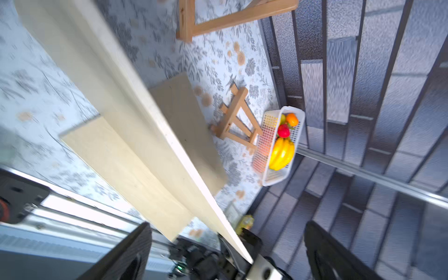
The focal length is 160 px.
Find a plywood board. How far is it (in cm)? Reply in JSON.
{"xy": [95, 142], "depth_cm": 33.9}
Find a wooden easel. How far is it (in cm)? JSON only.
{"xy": [221, 131], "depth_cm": 53.5}
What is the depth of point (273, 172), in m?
0.84
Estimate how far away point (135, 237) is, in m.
0.08
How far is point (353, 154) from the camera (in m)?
0.80
